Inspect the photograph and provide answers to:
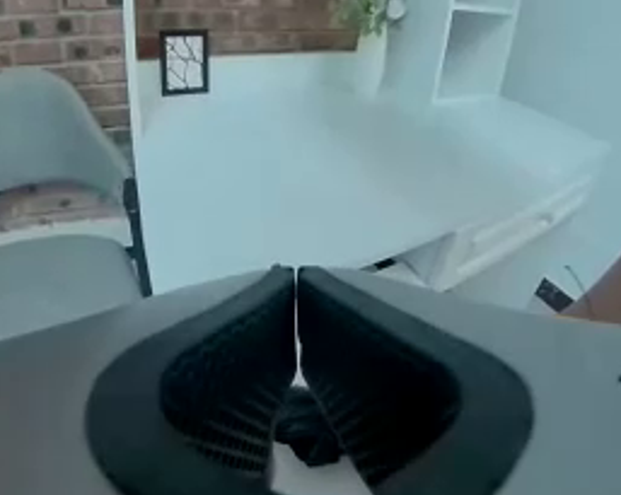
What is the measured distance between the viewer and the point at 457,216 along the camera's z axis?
1.693 feet

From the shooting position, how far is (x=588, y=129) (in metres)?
1.030

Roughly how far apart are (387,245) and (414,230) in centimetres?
5.3

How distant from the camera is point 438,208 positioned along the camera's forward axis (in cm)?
52.6

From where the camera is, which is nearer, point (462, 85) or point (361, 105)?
point (361, 105)

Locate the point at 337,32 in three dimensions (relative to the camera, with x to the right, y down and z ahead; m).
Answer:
(0.084, -0.597, 0.909)

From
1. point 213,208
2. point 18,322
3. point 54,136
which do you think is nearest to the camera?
point 213,208

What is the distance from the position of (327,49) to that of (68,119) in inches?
28.18

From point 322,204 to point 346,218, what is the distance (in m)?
0.042

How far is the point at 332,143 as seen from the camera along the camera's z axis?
2.109ft

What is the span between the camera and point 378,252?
44.5cm

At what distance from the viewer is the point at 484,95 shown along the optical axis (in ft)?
3.164

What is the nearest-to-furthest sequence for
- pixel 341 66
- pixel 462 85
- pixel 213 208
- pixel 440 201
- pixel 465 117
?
pixel 213 208
pixel 440 201
pixel 465 117
pixel 341 66
pixel 462 85

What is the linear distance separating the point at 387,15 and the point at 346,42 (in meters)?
0.324

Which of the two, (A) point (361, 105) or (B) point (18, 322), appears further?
(A) point (361, 105)

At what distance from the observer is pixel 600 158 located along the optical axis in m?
0.770

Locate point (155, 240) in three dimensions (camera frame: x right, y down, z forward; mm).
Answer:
(-175, -1, 413)

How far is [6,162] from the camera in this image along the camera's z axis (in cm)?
67.7

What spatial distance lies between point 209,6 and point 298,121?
37.8 centimetres

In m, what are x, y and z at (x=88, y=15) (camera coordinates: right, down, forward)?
(-0.498, -0.467, 0.603)

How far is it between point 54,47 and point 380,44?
773 millimetres

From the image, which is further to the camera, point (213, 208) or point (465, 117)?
point (465, 117)

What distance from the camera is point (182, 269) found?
0.390 m
